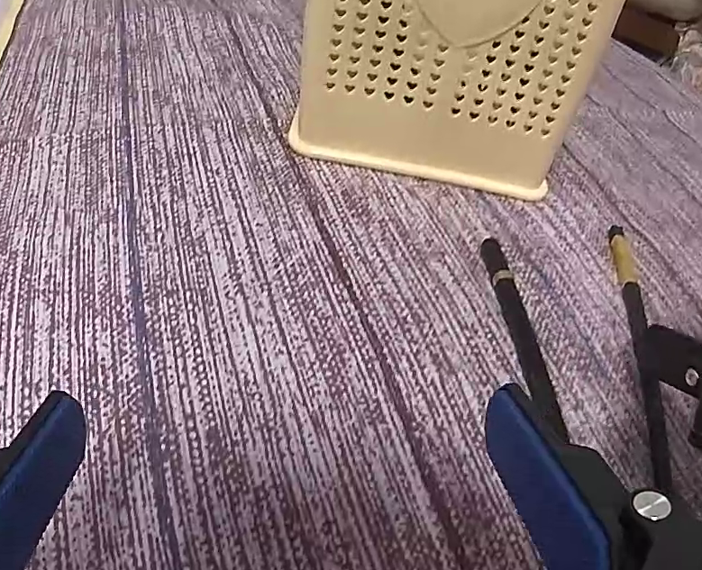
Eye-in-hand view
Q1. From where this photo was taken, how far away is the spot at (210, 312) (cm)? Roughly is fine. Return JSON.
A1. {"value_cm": 18}

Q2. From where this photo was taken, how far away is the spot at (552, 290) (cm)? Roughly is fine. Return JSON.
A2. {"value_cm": 22}

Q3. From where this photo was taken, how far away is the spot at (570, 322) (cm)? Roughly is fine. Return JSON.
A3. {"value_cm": 21}

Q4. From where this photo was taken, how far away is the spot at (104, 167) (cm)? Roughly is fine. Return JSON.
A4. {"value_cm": 23}

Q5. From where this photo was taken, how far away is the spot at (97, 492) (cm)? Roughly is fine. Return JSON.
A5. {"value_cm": 13}

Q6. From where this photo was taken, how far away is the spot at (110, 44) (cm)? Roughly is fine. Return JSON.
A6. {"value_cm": 31}

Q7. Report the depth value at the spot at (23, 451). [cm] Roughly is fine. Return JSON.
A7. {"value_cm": 8}

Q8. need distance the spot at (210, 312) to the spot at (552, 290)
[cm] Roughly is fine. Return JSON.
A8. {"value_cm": 14}

